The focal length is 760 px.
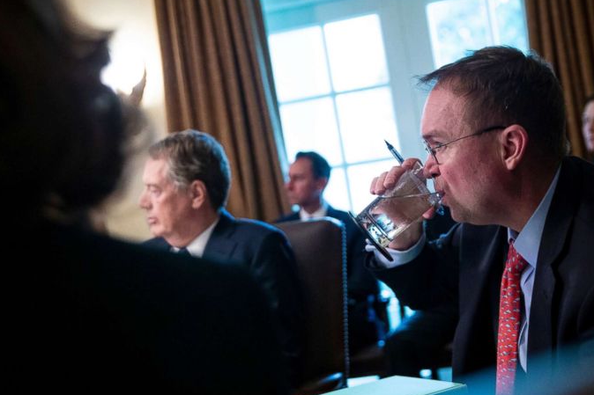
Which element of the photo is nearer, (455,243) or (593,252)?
(593,252)

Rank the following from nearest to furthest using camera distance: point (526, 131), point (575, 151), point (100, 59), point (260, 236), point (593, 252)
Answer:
point (100, 59), point (593, 252), point (526, 131), point (260, 236), point (575, 151)

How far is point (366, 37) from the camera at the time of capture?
520cm

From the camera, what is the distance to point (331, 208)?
460 cm

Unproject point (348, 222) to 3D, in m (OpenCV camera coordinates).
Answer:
(0.29, 0.14, 4.31)

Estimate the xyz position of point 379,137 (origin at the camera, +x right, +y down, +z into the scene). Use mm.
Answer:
(563, -410, 5249)

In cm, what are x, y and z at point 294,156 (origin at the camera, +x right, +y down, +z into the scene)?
(-2, -28, 520)

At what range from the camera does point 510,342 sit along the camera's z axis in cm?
153

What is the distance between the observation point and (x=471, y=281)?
1.73m

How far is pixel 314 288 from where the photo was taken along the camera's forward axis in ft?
8.14

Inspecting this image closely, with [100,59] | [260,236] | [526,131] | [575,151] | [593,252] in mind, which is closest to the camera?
[100,59]

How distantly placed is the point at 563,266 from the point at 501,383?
272mm

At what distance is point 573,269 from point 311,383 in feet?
3.69

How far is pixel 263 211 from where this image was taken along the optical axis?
4909 mm

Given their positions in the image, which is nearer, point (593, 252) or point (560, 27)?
point (593, 252)

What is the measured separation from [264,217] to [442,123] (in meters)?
3.24

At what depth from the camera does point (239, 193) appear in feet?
16.1

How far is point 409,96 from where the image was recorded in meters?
5.18

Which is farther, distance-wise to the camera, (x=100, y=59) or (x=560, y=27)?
(x=560, y=27)

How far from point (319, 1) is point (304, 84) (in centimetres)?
57

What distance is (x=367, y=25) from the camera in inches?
205

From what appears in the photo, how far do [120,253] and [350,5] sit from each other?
15.7 feet

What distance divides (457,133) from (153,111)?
3588 mm
